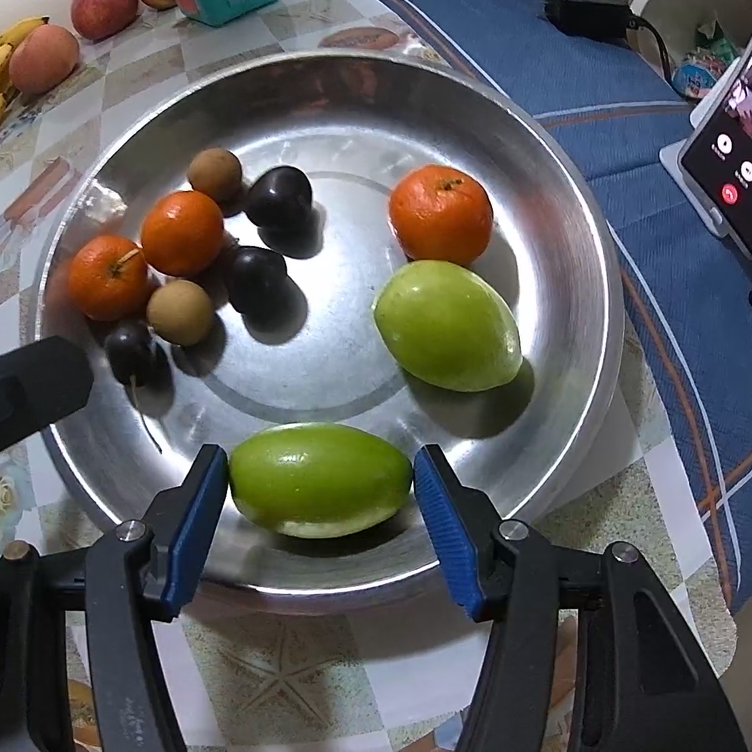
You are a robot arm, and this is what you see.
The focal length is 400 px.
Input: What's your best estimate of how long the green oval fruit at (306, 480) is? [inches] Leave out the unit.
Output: 2.0
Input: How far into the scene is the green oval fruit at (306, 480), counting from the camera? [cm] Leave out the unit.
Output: 10.1
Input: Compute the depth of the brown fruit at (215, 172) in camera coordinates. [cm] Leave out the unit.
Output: 16.1
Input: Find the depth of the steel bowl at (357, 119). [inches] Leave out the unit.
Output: 6.9
